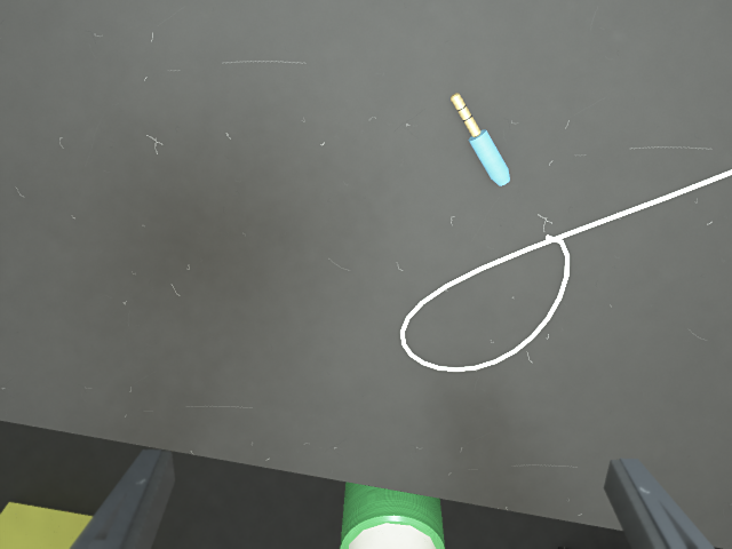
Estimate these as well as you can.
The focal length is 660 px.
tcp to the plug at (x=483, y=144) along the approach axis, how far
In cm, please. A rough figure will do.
That'd be 30 cm.
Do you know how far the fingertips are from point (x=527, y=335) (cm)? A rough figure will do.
About 36 cm from point (x=527, y=335).
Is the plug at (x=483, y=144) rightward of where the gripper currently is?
yes
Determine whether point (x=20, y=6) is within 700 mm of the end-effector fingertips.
yes
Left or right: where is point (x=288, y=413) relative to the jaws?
Confirmed: left.
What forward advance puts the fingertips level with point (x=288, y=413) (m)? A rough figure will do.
0.31 m forward.
